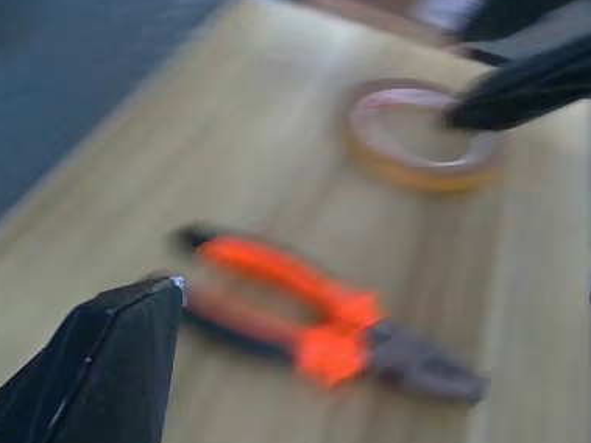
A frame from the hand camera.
If I'm looking through this camera, how far away is point <181, 262>?
Point <181, 262> has a depth from the camera of 293 millimetres.
What is the true 3D distance from point <120, 379> to point <181, 262>?
The actual distance between point <120, 379> and point <181, 262> is close to 219 millimetres.
Tell me if point <504, 244> is beyond 200 millimetres from the camera. (Y/N)
Y
Please tell me the depth of point <362, 155> as seen from the camera.
From the lens, point <362, 155> is about 361 millimetres away.
How far is point <120, 379> from me, looking through this camera?
Seen from the camera, point <120, 379> lies at a depth of 76 millimetres.
distance camera point <378, 325>
The distance between the lens and point <378, 325> is 256 millimetres.
Roughly how far is point <362, 155> from point <378, 325> in the actual scene?
From point <362, 155> to point <378, 325> it is 133 millimetres.
depth of point <64, 131>
Point <64, 131> has a depth from the camera of 328 millimetres.
